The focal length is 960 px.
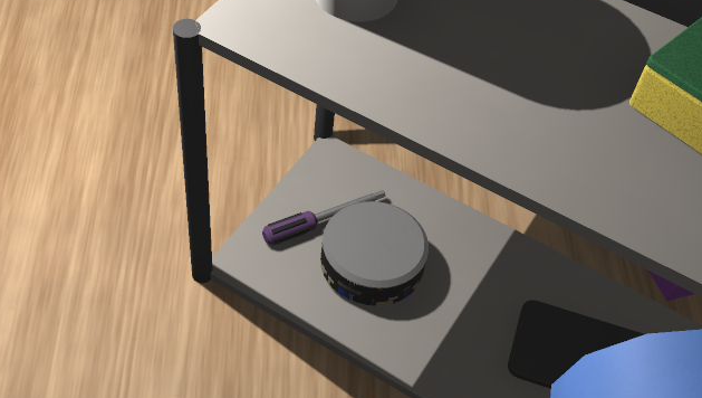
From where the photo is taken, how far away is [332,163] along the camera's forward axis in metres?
0.856

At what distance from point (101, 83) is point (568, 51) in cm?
48.7

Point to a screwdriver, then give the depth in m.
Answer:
[306, 221], 0.793 m

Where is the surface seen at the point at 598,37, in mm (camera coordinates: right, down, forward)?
(152, -99, 601)

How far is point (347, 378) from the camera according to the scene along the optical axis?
734 mm

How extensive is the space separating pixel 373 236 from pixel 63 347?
25.7 cm

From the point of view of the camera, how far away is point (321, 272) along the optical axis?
0.782 m

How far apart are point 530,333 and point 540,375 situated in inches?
1.42

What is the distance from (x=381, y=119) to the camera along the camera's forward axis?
542mm

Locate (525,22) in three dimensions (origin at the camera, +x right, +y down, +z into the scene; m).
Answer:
(0.108, -0.109, 0.604)

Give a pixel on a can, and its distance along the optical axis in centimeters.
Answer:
[374, 253], 75.6 centimeters

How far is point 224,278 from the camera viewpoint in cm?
77.0

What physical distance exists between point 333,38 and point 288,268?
256 millimetres

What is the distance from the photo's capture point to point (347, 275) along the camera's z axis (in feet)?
2.437

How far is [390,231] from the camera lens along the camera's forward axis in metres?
0.770

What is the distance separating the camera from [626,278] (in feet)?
2.678
